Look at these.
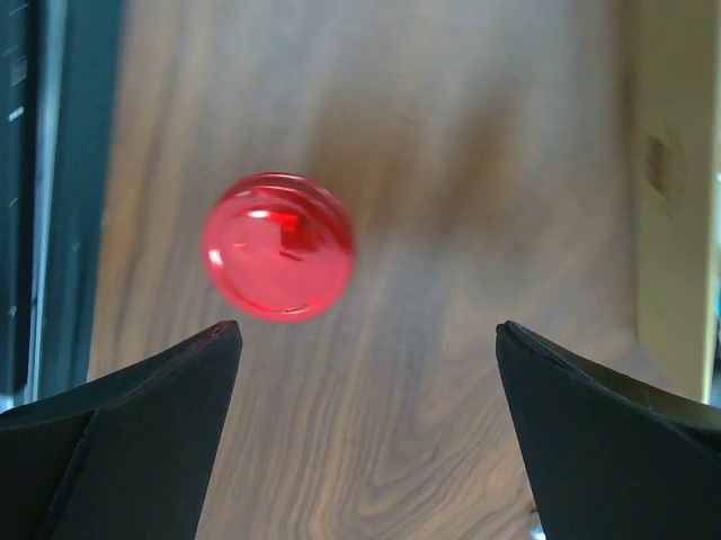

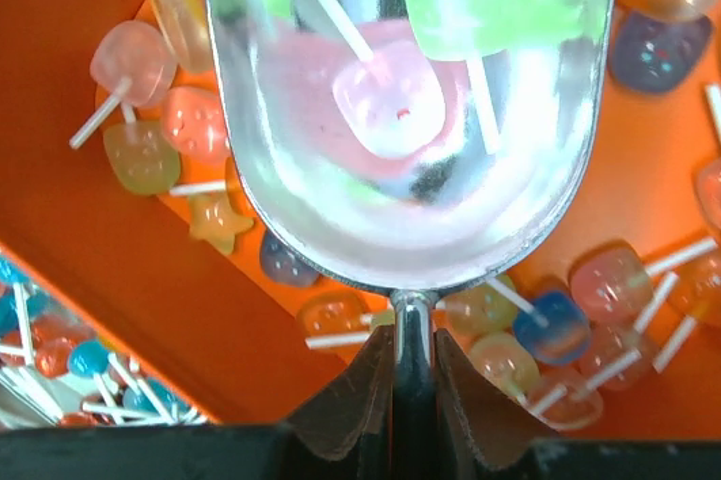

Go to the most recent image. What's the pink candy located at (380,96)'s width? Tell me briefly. Around 17 mm, I'd say.
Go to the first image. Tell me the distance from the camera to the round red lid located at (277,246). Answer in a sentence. Its depth is about 179 mm.
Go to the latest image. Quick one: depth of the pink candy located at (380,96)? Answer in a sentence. Its depth is about 92 mm.
